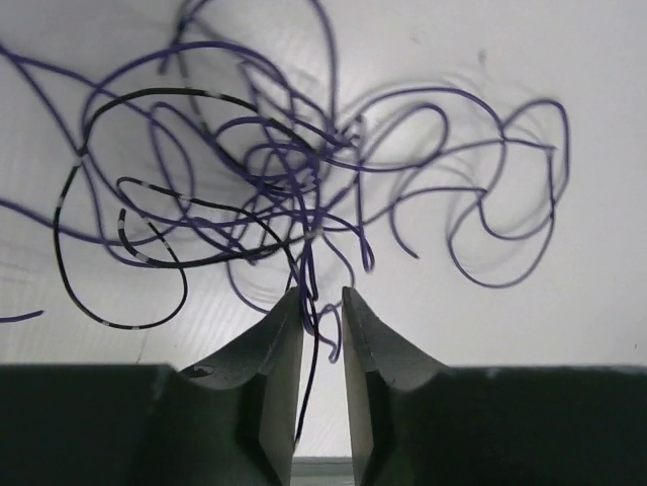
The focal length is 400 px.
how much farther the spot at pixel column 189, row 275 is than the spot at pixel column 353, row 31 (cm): 4
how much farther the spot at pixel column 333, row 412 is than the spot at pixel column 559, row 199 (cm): 5
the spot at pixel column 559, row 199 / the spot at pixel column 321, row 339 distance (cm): 16
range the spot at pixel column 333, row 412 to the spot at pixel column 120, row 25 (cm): 25
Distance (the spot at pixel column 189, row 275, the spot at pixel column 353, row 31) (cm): 13
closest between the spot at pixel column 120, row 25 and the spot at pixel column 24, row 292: spot at pixel column 120, row 25
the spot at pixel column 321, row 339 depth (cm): 23
